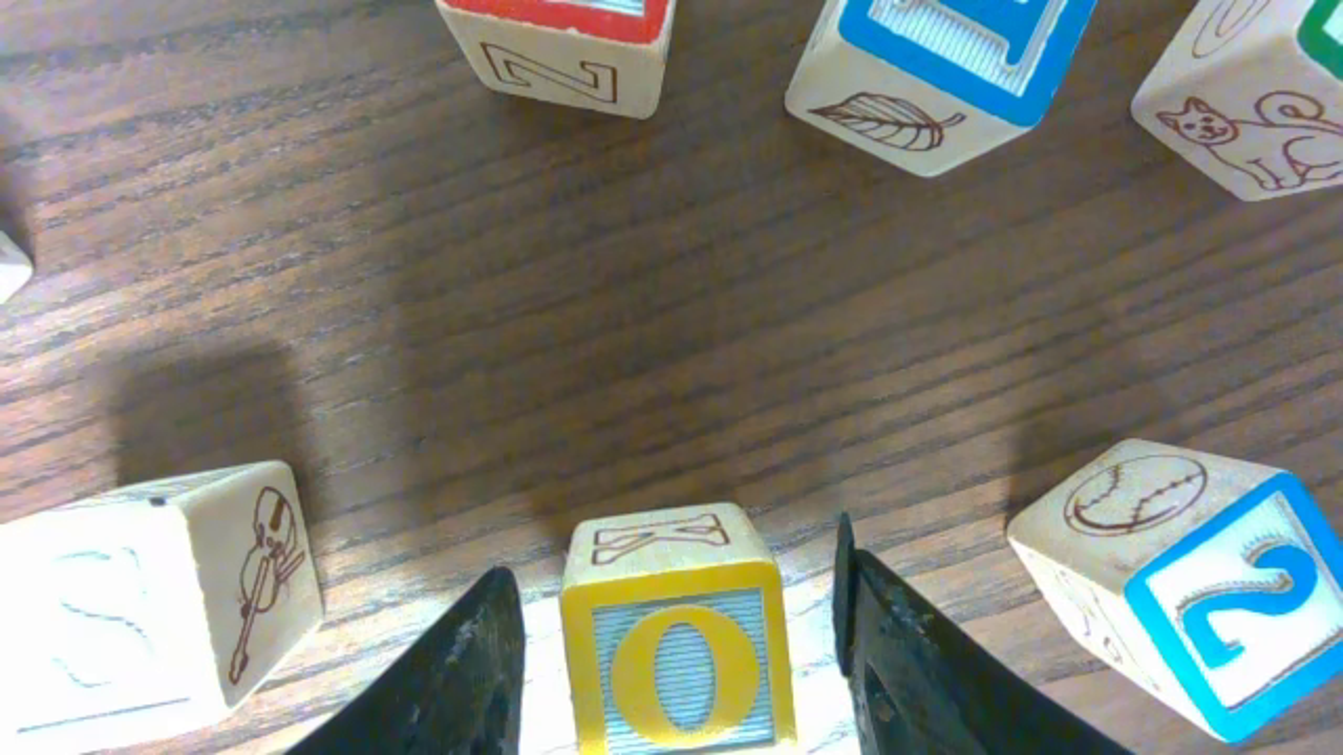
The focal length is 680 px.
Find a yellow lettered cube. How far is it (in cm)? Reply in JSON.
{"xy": [674, 586], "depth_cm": 8.6}
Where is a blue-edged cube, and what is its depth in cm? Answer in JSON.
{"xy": [930, 74], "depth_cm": 8.7}
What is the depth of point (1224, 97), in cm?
10.3
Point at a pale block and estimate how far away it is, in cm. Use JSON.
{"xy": [1178, 546], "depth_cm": 9.3}
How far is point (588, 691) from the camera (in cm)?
8.6
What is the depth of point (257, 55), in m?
0.110
